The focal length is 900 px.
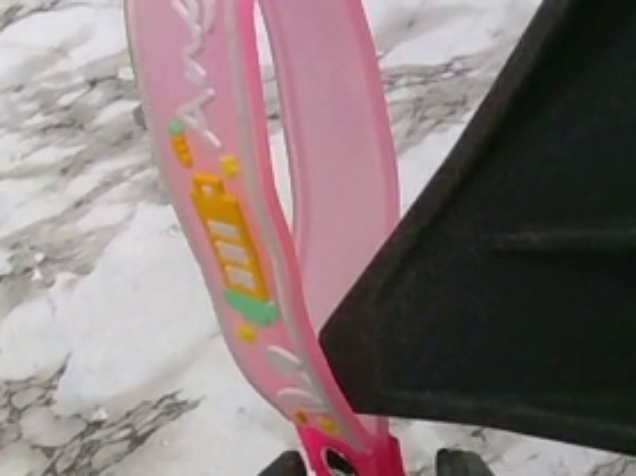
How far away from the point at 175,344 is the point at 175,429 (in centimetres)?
3.7

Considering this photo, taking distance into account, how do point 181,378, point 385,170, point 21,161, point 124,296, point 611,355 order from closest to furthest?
1. point 611,355
2. point 385,170
3. point 181,378
4. point 124,296
5. point 21,161

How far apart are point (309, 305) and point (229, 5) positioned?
1.67 inches

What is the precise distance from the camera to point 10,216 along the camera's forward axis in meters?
0.411

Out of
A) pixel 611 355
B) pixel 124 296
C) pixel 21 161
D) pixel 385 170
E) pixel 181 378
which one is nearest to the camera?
pixel 611 355

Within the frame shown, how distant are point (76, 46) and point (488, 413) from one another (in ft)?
1.327

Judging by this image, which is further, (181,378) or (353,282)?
(181,378)

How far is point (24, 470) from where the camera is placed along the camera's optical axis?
334 mm

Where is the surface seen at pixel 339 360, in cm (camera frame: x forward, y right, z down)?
(12.8, 0.3, 1.8)

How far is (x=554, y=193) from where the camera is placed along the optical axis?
0.341 feet

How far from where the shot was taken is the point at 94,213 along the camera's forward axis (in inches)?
15.97

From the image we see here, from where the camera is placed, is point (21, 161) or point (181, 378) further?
point (21, 161)

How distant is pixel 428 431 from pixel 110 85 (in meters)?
0.238

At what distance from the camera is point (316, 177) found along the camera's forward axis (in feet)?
0.397

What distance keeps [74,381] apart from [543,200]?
0.284 m

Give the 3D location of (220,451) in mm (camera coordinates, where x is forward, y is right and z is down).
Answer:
(328, -36, 79)

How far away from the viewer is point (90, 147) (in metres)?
0.431

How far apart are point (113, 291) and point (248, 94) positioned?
0.942 ft

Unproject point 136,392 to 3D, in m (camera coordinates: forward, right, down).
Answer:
(0.348, -0.069, 0.060)

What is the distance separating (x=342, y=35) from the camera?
11.6 cm

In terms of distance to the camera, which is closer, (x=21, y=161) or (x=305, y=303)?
(x=305, y=303)

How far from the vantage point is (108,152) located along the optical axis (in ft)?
1.401

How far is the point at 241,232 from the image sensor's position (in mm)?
112
